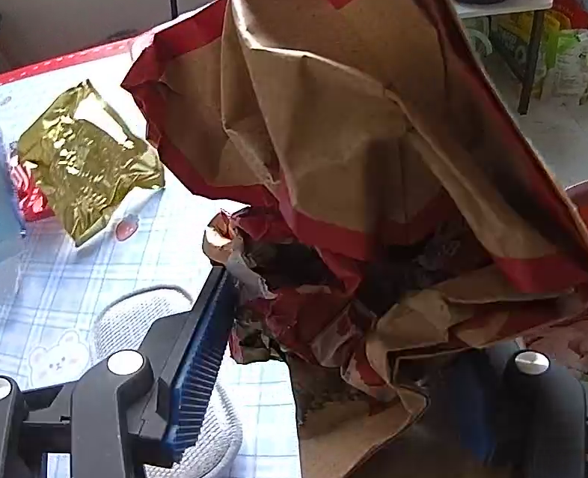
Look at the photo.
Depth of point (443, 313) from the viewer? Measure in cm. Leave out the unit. 7.4
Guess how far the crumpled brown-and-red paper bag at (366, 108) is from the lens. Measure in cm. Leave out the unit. 6.7
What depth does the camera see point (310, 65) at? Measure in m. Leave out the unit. 0.066
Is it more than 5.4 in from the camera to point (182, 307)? Yes
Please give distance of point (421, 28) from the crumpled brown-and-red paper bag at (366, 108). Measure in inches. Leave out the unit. 0.6
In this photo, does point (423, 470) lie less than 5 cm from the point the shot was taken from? No
